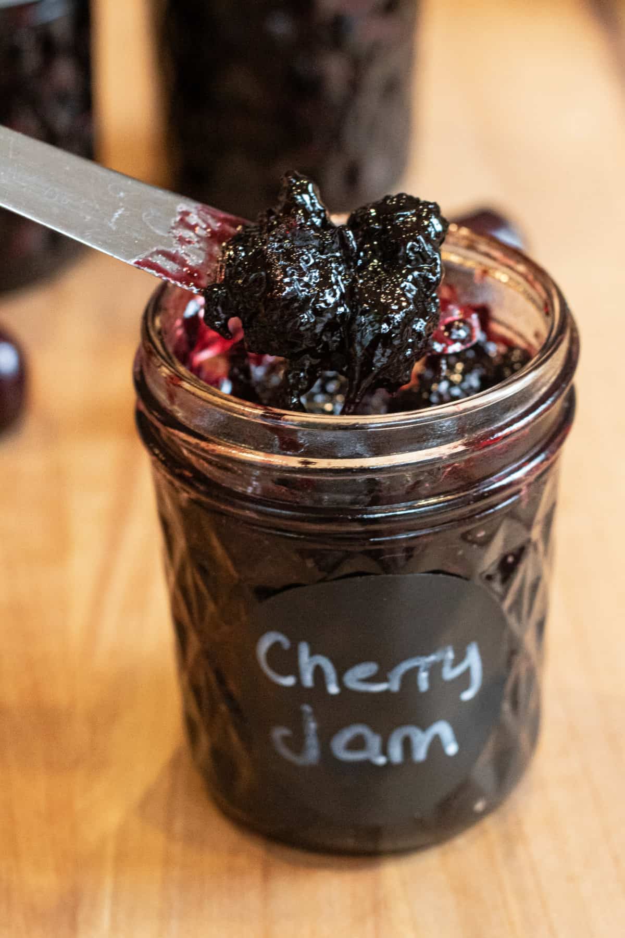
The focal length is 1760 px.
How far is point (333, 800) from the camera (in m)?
0.30
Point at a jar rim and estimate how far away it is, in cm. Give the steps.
Location: (431, 416)
Opposite edges: (176, 408), (566, 310)
Apparent size = √((566 − 176)² + (408 − 310)²) = 402 px
True size ≈ 6.3 cm
Distance from the camera = focal length × true size / apparent size = 1760 × 6.3 / 402 = 27.6 cm
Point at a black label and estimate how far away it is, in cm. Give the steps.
Location: (375, 691)
Opposite edges: (261, 764), (502, 611)
Apparent size = √((502 − 261)² + (764 − 611)²) = 285 px
True size ≈ 4.7 cm
Distance from the camera = focal length × true size / apparent size = 1760 × 4.7 / 285 = 29.0 cm
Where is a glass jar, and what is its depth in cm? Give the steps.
Location: (364, 578)
Opposite edges: (313, 845), (453, 226)
Apparent size = √((453 − 313)² + (845 − 226)²) = 635 px
True size ≈ 10.4 cm
Distance from the camera = focal length × true size / apparent size = 1760 × 10.4 / 635 = 28.8 cm
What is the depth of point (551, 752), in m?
0.34
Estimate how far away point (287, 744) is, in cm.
29.9
